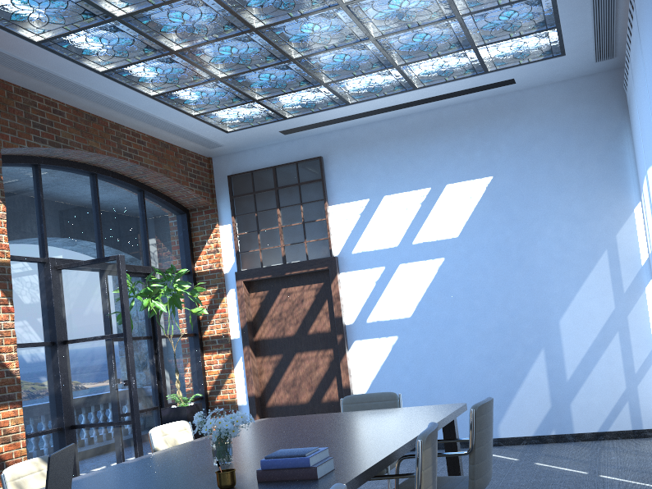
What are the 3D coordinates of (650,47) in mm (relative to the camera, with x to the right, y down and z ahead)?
(2128, -1285, 4814)

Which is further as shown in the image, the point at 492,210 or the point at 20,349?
the point at 492,210

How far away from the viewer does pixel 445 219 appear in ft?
28.1

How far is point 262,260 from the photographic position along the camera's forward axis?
935 centimetres

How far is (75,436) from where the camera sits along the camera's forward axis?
23.2ft

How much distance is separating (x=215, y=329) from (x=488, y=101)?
4439 mm

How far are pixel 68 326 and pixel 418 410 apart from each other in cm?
372

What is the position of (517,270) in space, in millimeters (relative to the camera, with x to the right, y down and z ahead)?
(2178, 294, 8219)

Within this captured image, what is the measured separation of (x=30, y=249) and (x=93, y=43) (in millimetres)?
2209

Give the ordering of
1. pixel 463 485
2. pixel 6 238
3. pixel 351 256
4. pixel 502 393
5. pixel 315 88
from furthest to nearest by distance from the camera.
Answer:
1. pixel 351 256
2. pixel 502 393
3. pixel 315 88
4. pixel 6 238
5. pixel 463 485

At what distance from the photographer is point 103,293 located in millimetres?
7081

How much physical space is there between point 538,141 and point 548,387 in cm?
277

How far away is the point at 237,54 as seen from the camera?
6.57 meters

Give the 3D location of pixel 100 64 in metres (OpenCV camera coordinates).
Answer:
(-1.95, -1.56, 6.47)

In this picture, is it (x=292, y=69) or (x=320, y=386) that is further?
(x=320, y=386)

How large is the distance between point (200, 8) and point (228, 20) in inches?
12.2

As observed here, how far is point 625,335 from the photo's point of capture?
25.4ft

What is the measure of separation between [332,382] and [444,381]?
1.44 metres

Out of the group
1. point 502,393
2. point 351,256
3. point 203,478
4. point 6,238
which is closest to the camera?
point 203,478

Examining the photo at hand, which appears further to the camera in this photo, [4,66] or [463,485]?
[4,66]

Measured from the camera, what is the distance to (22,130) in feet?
21.8

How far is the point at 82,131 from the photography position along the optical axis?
7422 millimetres

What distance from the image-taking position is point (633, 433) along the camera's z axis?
7613 millimetres
